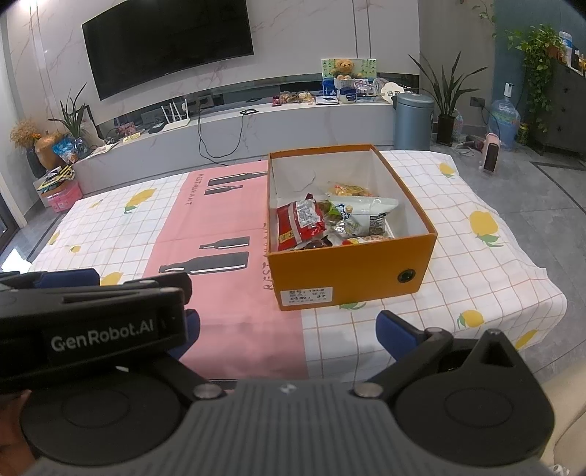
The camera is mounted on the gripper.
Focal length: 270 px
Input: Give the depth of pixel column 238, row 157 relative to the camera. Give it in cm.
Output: 173.9 centimetres from the camera.
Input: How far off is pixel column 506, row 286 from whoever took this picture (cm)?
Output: About 34.9 centimetres from the camera.
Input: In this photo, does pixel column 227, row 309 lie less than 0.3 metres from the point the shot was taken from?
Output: no
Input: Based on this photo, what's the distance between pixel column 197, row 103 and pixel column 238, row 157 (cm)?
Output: Best guess: 51.6 centimetres.
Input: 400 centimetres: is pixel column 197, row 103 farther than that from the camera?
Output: no
